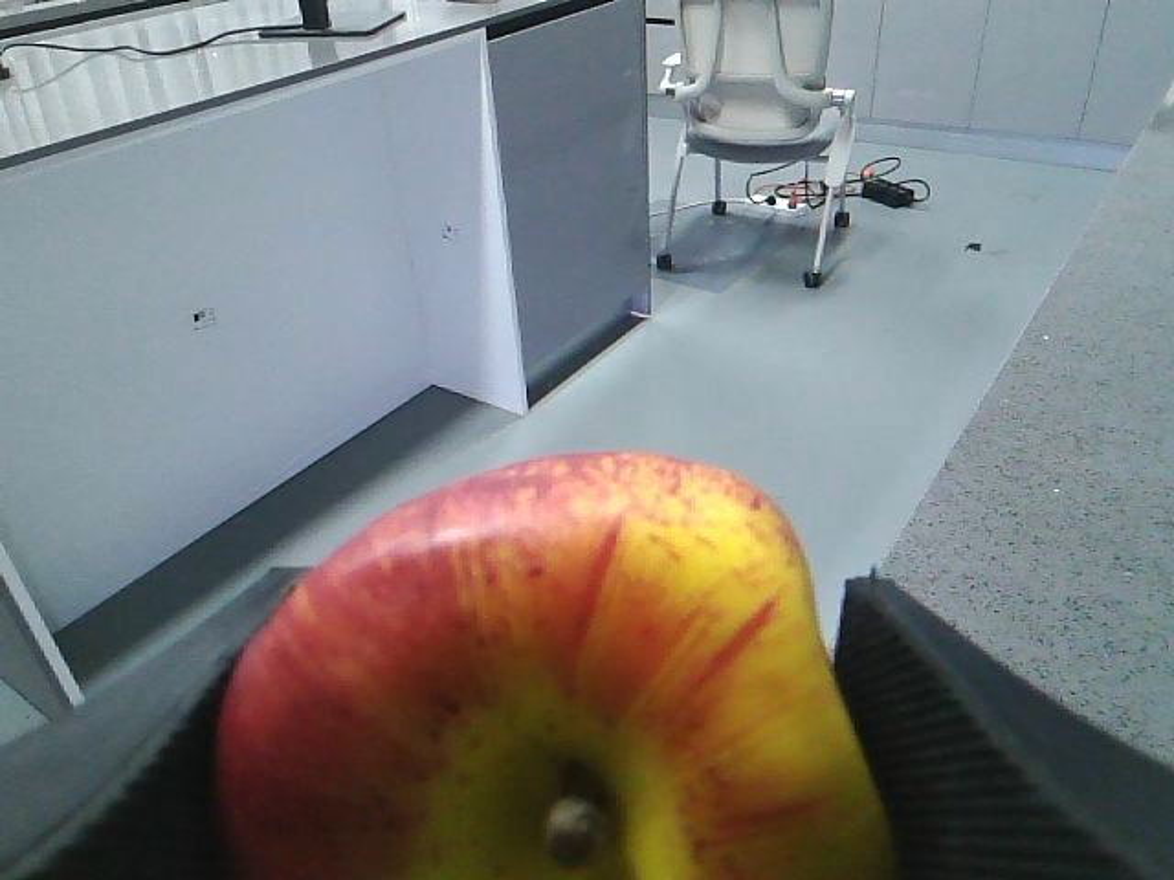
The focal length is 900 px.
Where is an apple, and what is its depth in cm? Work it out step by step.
Pixel: (553, 587)
Endpoints: (237, 665), (830, 665)
Apparent size = 830 − 237 = 593 px
Physical size ≈ 6.0 cm
Distance from the camera = focal length × physical size ÷ apparent size = 900 × 6.0 ÷ 593 = 9.1 cm
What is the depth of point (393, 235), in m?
2.199
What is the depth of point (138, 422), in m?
1.792
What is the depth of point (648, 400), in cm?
232.7
